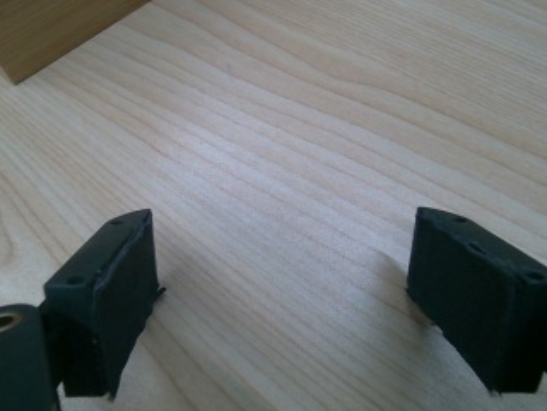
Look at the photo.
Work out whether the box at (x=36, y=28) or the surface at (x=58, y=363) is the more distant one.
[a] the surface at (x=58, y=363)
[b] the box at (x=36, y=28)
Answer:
b
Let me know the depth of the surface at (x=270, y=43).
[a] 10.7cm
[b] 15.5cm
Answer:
b
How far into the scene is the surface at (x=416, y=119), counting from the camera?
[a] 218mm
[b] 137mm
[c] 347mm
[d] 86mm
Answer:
b
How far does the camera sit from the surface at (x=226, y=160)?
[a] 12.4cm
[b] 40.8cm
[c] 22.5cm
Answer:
a
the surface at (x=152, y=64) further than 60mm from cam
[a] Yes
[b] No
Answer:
a
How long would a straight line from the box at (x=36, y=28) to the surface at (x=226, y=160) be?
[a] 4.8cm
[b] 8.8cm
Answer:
b
